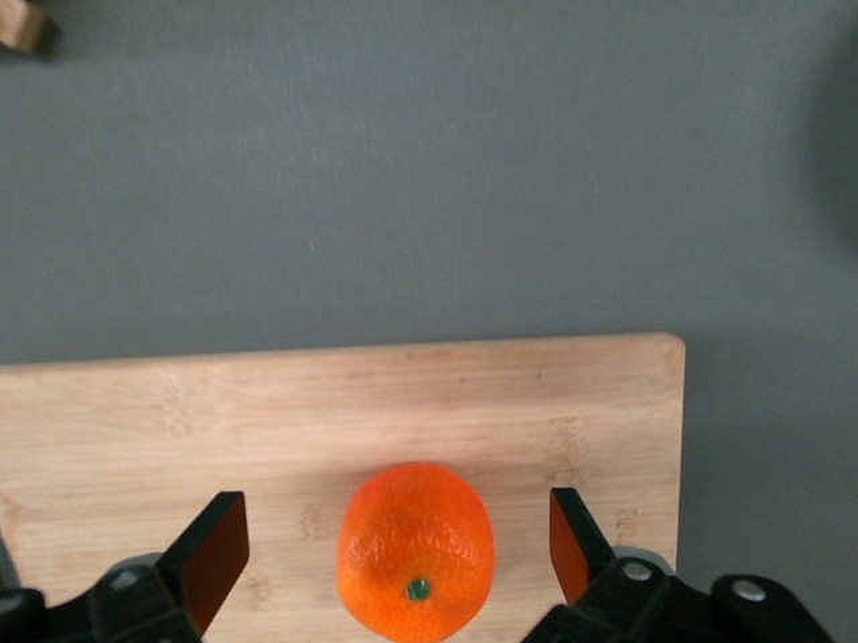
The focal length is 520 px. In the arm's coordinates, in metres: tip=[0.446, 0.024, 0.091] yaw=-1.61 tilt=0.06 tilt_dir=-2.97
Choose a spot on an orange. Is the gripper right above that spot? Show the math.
Orange: pixel (416, 548)
Going straight down, the gripper lands at: (409, 434)
Error right in the image: about 0.003 m
Error up in the image: about -0.027 m
Image right, in the arm's axes = (cos(yaw), sin(yaw)) = (cos(-1.61), sin(-1.61)) = (-0.039, -0.999)
Image up, in the arm's axes = (-sin(yaw), cos(yaw)) = (0.999, -0.039)
Move = error right * image right + error up * image up = 0.003 * (-0.039, -0.999) + (-0.027) * (0.999, -0.039) = (-0.027, -0.002) m
Goal = tip + move = (0.446, 0.024) + (-0.027, -0.002) = (0.419, 0.022) m
Length of the move = sqrt((-0.027)^2 + (-0.002)^2) = 0.027 m
Lined up (within 0.02 m)? 0.027 >= 0.02, so no
